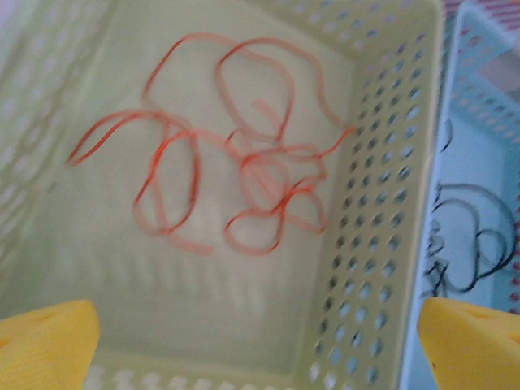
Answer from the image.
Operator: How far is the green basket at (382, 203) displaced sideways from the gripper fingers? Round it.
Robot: 0.08 metres right, more or less.
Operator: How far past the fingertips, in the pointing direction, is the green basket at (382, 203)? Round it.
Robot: Looks like 0.12 metres.
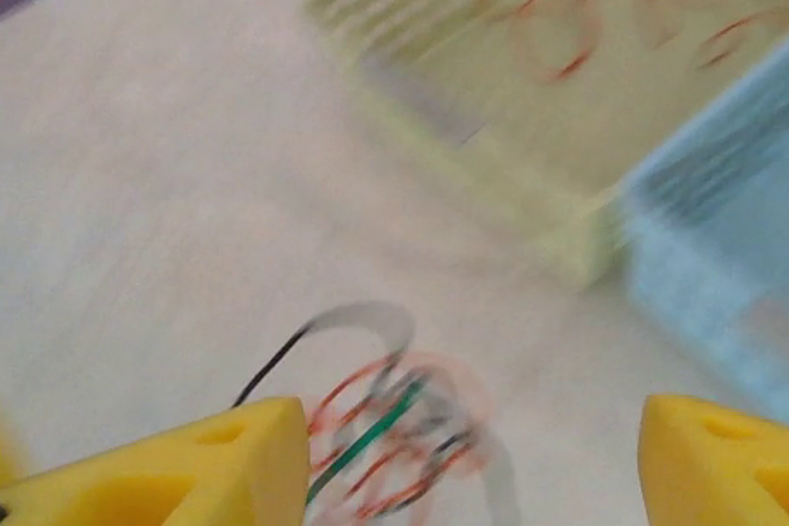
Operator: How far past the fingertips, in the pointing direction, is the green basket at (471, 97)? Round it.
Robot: Looks like 0.32 metres.
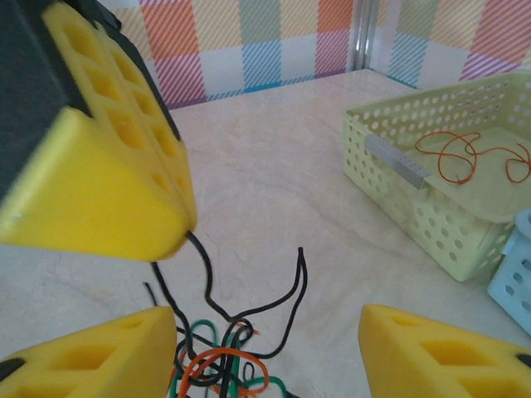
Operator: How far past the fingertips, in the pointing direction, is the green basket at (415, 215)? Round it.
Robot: Looks like 0.20 metres.
